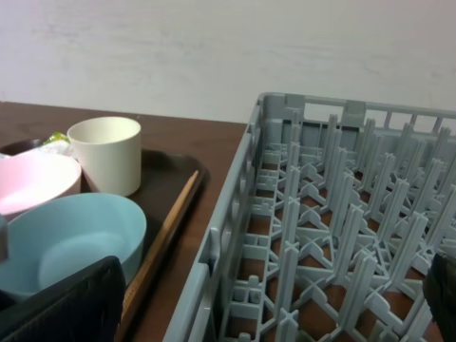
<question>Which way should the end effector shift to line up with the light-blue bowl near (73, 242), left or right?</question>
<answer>In this image, the light-blue bowl near (73, 242) sits on the gripper's left.</answer>
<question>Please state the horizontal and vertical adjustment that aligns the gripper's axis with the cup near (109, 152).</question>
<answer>Aligning the claw with the cup near (109, 152) in the gripper's own frame takes 6.8 inches left and 1.9 inches down.</answer>
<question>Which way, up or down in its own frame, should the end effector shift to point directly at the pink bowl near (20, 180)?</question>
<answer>In the tool frame, the vertical direction toward the pink bowl near (20, 180) is down.</answer>
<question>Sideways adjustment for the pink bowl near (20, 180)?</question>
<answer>The off-center distance of the pink bowl near (20, 180) from the gripper centerline is 11.7 inches left.</answer>
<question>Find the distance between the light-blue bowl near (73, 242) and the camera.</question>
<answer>The camera is separated from the light-blue bowl near (73, 242) by 12.1 inches.</answer>
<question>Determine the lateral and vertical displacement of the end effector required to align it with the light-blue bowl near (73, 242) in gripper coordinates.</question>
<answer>In the end effector's frame, pointing the fingers straight at the light-blue bowl near (73, 242) calls for a shift of 7.8 inches left and 4.8 inches down.</answer>
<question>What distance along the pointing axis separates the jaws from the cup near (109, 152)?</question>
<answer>Projected onto the approach axis, the distance from the fingertips to the cup near (109, 152) comes to 9.2 inches.</answer>
